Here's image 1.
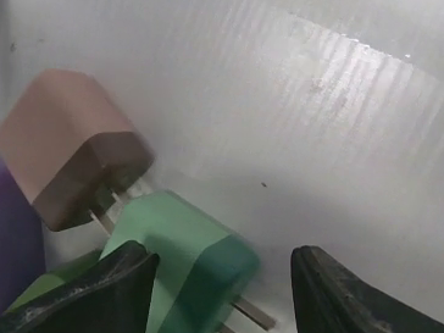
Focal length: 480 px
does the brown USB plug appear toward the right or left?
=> left
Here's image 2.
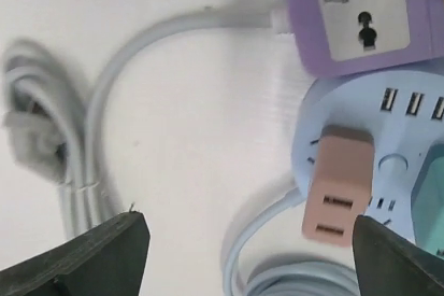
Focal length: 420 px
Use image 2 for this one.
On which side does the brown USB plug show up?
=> right
